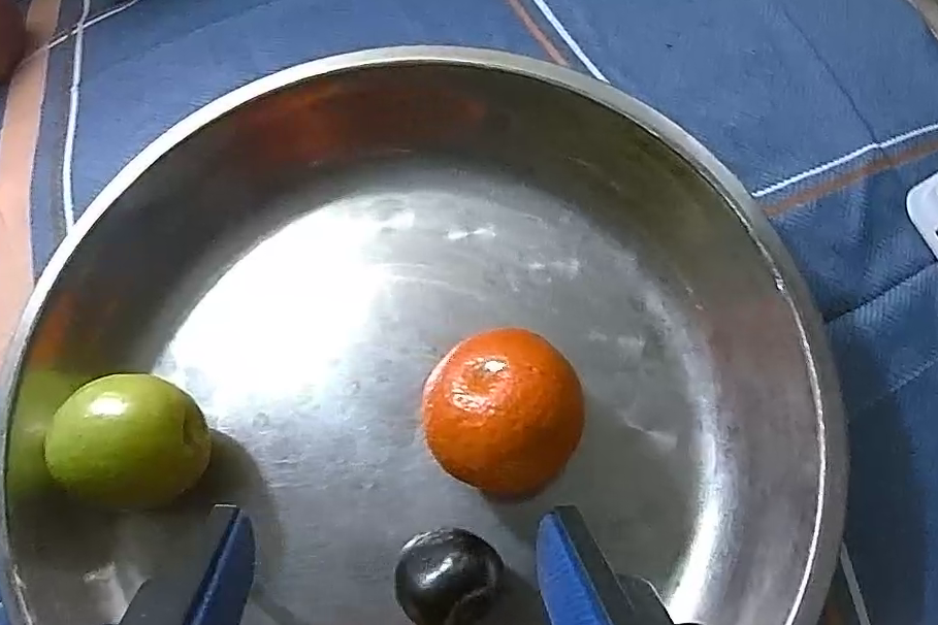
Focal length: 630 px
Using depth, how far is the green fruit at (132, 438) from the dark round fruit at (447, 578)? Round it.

Taking depth into account, the green fruit at (132, 438) and the dark round fruit at (447, 578) are 0.09 m apart.

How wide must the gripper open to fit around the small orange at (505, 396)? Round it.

The width across the small orange at (505, 396) works out to 0.04 m.

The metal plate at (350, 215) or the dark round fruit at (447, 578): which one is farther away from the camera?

Comparing how far the metal plate at (350, 215) and the dark round fruit at (447, 578) are from the camera, the farther is the metal plate.

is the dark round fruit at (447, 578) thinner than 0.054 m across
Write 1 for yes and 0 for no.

1

